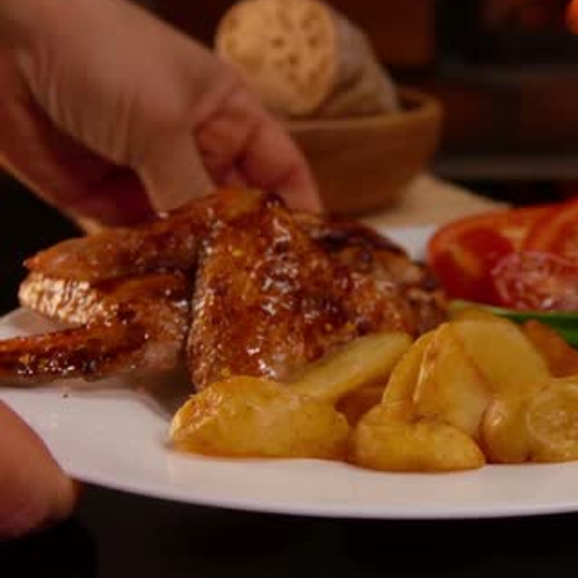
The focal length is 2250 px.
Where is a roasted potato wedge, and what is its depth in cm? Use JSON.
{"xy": [258, 423], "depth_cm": 58.2}
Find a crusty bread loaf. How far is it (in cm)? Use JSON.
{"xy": [303, 57], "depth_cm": 92.8}
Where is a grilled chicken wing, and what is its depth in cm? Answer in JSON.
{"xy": [276, 301], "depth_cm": 65.7}
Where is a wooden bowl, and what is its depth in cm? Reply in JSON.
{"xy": [370, 153], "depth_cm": 93.5}
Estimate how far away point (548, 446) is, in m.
0.59
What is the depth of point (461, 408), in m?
0.61
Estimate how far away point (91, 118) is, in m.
0.78
